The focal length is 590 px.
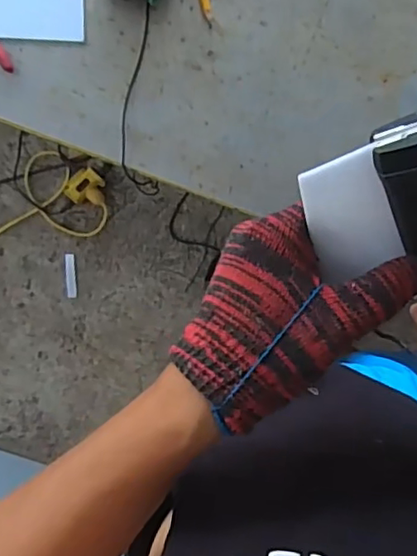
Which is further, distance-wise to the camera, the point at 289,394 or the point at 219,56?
the point at 219,56

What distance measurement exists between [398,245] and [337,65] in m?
0.430

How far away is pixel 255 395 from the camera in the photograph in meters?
0.280

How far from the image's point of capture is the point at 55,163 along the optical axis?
1.415m

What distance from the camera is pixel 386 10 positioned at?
25.23 inches

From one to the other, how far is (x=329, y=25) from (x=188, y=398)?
513 mm

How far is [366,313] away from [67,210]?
1.202 metres

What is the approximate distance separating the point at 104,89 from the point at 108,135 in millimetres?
49

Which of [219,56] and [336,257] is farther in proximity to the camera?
[219,56]

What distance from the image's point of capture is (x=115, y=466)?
0.987 ft

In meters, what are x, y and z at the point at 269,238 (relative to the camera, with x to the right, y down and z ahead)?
(0.030, -0.019, 0.284)

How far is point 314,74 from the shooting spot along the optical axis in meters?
0.653

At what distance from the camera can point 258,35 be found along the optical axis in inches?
25.61

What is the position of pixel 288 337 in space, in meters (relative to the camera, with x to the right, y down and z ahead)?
(0.038, 0.028, 0.277)

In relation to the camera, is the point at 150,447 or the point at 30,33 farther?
the point at 30,33

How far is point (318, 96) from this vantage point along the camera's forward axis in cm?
65.6

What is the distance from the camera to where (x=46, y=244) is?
55.96 inches

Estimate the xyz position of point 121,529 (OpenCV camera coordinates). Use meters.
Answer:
(-0.045, 0.133, 0.328)

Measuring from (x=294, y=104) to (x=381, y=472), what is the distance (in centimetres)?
43.7

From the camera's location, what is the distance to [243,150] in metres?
0.664

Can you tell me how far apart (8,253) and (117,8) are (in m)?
0.887
